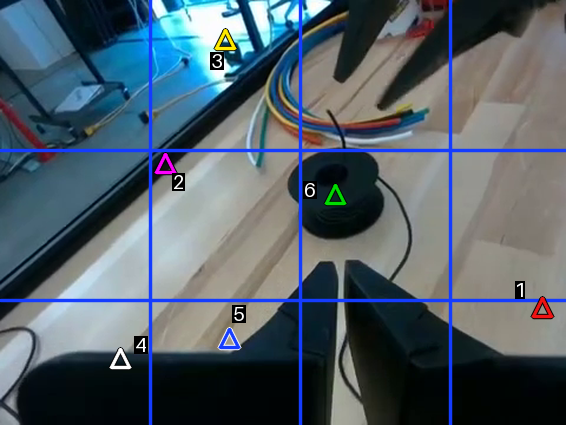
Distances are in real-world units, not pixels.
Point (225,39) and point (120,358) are 154.5 inches apart.
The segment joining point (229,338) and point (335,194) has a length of 4.7 inches.
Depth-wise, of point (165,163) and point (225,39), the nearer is point (165,163).
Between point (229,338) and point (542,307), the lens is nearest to point (542,307).
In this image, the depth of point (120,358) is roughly 1.4 inches.
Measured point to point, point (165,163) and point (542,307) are 14.5 inches apart.
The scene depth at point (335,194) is 10.5 inches.
